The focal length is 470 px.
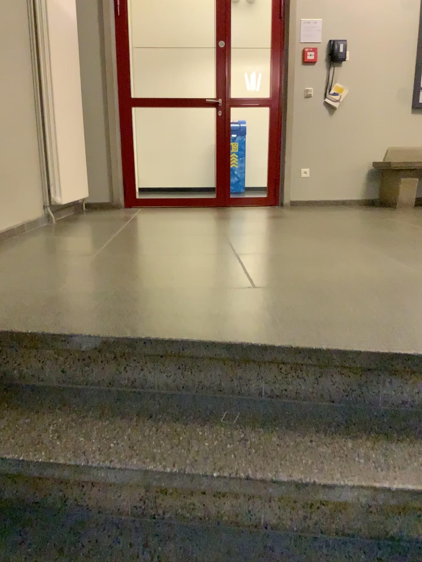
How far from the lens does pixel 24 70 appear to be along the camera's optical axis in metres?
3.19

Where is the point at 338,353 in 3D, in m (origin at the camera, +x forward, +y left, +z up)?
(1.22, -0.33, -0.20)

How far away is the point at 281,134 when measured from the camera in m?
4.85

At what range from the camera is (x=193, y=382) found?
4.29ft

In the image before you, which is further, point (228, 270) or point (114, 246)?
point (114, 246)

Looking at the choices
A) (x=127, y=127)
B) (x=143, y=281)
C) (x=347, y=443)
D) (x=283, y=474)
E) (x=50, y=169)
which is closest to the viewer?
(x=283, y=474)

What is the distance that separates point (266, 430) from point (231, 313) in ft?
1.35

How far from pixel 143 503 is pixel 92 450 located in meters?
0.17

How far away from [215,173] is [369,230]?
7.17ft

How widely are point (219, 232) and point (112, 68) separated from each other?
8.60ft

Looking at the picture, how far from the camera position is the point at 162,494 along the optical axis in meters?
1.07

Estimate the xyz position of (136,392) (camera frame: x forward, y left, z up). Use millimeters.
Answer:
(1310, 206, -331)

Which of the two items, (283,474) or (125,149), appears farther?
(125,149)

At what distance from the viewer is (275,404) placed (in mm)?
1260

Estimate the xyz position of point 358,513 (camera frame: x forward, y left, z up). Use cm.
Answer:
(101, -32, -52)

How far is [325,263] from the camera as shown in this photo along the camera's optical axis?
215 cm

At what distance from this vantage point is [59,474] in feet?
3.49

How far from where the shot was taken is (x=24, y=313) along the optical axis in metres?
1.46

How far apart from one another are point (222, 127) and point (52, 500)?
14.2 ft

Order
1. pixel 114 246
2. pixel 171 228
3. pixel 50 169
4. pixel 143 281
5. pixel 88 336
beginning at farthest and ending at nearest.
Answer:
pixel 50 169
pixel 171 228
pixel 114 246
pixel 143 281
pixel 88 336

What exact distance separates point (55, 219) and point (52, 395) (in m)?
2.67

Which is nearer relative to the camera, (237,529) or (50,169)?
(237,529)

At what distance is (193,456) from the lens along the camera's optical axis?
1038 mm
